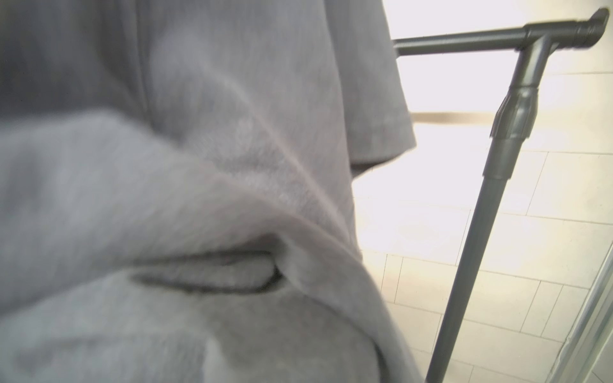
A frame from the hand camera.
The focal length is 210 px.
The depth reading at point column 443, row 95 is 0.436 m.
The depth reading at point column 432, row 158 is 0.466 m.
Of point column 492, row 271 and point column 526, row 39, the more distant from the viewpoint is point column 492, row 271.
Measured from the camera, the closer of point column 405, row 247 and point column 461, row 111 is point column 461, row 111.
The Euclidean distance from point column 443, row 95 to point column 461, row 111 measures 0.047 m.
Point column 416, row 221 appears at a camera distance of 0.505 m.
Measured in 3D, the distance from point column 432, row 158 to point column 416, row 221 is 0.137 m.
